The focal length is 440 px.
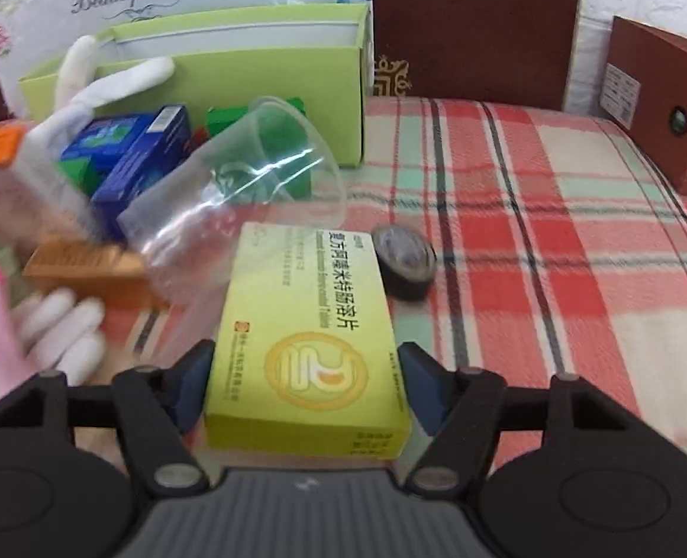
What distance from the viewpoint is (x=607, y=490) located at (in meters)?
0.051

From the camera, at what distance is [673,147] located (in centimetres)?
28.1

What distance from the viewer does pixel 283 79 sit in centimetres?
25.4

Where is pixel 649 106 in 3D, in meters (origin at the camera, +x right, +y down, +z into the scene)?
(0.284, -0.147, 0.306)

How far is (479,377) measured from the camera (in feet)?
0.309

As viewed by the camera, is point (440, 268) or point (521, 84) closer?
point (440, 268)

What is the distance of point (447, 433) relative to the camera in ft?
0.239

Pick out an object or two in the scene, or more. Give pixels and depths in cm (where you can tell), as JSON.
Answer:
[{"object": "yellow medicine box", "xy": [308, 333], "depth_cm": 13.4}, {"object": "clear plastic cup", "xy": [240, 209]}]

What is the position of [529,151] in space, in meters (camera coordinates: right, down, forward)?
(0.151, -0.099, 0.322)

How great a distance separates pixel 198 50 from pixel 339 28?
145 mm

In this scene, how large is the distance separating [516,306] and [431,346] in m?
0.055

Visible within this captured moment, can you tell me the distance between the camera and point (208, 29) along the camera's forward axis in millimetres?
367

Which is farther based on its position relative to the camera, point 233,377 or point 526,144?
point 526,144

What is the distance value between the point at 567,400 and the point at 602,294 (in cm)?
17.7

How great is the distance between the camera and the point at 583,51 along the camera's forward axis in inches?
14.68

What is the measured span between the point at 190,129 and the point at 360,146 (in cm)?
11.8

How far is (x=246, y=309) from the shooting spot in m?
0.138

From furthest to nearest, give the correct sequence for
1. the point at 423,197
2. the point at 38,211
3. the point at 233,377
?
1. the point at 423,197
2. the point at 38,211
3. the point at 233,377
